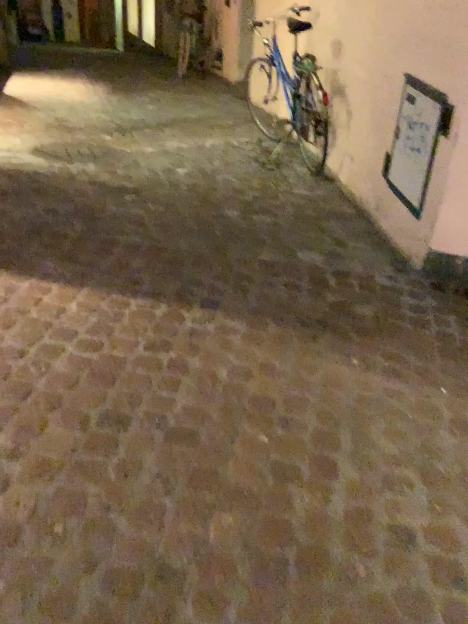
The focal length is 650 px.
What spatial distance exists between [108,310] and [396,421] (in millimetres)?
1145

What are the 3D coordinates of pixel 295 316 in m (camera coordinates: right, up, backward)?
(0.24, -0.02, -2.58)

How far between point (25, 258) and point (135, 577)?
5.74 feet

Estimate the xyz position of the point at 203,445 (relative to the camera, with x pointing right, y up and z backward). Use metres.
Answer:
(-0.09, -0.39, -1.88)

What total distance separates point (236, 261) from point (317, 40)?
2682mm

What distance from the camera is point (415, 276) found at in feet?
9.87

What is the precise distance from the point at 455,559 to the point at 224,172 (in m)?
3.34

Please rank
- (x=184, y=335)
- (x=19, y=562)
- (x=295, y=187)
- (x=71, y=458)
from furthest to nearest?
(x=295, y=187)
(x=184, y=335)
(x=71, y=458)
(x=19, y=562)

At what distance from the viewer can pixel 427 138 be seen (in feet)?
9.59

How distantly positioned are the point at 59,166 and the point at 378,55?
2.11 meters

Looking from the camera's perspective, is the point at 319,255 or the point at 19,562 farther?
the point at 319,255

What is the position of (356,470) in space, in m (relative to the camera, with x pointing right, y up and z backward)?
(0.35, -0.45, -1.85)

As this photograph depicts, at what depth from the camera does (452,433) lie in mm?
2049

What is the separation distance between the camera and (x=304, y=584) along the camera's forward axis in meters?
1.50

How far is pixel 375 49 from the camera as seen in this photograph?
3.59 metres

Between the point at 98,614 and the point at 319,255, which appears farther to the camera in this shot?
the point at 319,255

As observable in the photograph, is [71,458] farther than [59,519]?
Yes

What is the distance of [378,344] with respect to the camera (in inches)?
96.9

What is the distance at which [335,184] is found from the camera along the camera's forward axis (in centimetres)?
426

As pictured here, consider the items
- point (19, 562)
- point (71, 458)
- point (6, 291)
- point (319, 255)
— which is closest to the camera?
point (19, 562)

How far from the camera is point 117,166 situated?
14.4ft

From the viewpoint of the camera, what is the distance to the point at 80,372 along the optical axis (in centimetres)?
212

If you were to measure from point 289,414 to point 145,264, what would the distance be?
3.79 feet
